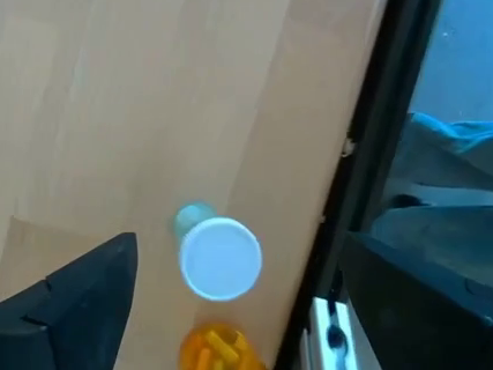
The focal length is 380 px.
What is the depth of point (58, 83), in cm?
16.6
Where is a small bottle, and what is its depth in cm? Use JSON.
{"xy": [223, 367], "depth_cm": 17.5}
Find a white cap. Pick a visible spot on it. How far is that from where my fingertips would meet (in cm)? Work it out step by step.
Where the fingertips would meet: at (236, 251), depth ≈ 11.0 cm
White cap: at (219, 256), depth ≈ 11.9 cm
Ahead = object depth - fingertip depth = 11.9 - 11.0 = 0.9 cm
Right of the fingertips ≈ -0.4 cm
Down from the fingertips ≈ 0.3 cm
Distance = √(ahead² + right² + down²) = √(0.9² + (-0.4)² + 0.3²) = 1.0 cm
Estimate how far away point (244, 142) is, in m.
0.183
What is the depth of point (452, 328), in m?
0.061
